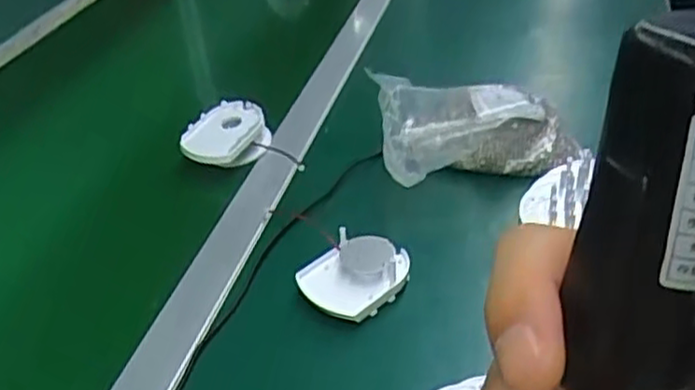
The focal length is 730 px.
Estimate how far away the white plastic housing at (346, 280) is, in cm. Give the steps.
Edges: (389, 240), (321, 311)
Real size ≈ 6.8 cm
Size in the image = √((389 − 321)² + (311 − 240)²) = 98 px
Distance from the camera = focal length × real size ÷ size in the image = 730 × 6.8 ÷ 98 = 50.7 cm
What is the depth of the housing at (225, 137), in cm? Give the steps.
Edges: (180, 137), (271, 137)
Real size ≈ 8.4 cm
Size in the image = 271 − 180 = 91 px
Distance from the camera = focal length × real size ÷ size in the image = 730 × 8.4 ÷ 91 = 67.4 cm
